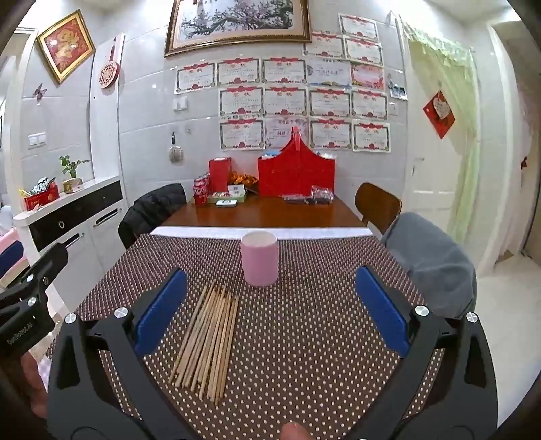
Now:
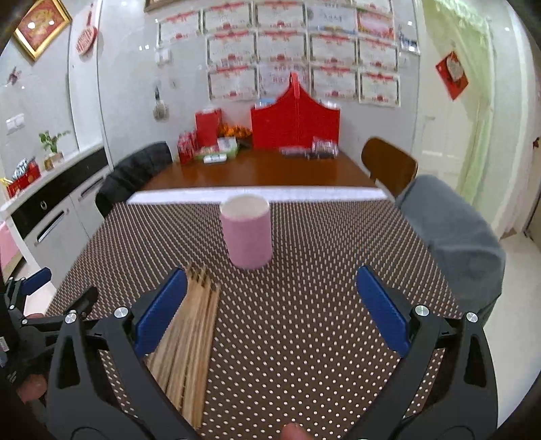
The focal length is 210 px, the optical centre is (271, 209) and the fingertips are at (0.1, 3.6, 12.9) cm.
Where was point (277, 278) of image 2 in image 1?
[282, 293]
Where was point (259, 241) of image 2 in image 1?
[270, 264]
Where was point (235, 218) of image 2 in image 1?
[251, 245]
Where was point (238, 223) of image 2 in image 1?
[254, 249]
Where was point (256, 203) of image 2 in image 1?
[266, 236]
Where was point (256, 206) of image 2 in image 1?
[267, 238]
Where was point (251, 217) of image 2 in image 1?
[264, 245]
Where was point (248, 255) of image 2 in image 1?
[261, 274]
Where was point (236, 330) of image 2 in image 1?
[251, 333]
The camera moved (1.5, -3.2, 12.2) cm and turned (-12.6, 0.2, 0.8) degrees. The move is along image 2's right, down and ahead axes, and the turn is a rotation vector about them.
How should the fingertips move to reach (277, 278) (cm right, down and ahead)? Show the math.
In image 1: (282, 293)
Lens distortion: too large to triangulate
Depth ≈ 33.8 cm
Right of the camera ≈ 0.9 cm
Down from the camera ≈ 11.6 cm
From the fingertips = (right, down, depth) - fingertips = (0.9, 11.6, 33.8) - (0.1, 3.6, 12.9) = (0.8, 8.0, 20.9) cm
Between the fingers? no
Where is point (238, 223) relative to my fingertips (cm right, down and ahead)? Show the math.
In image 1: (254, 249)
Lens distortion: small
With the camera's turn undone = (254, 249) rotated by (12.6, -0.2, -0.8) degrees = (254, 203)
Disparity in y = 203 - 223 = -20 px
Pixels from centre = 203 - 209 = -6 px
Depth = (focal length × move down - pixels from centre × move ahead) / disparity = (210 × (-3.2) - (-6) × 12.2) / (-20) = (-672 - (-73.2)) / (-20) = -598.8 / (-20) = 29.9 cm
Right of the camera = (x - centre x) × depth / focal length = (238 - 271) × 29.9 / 210 = -4.7 cm
Down from the camera = (y - centre y) × depth / focal length = (223 - 209) × 29.9 / 210 = 2.0 cm
From the fingertips = (right, down, depth) - fingertips = (-4.7, 2.0, 29.9) - (0.1, 3.6, 12.9) = (-4.8, -1.6, 17.0) cm
Between the fingers? no
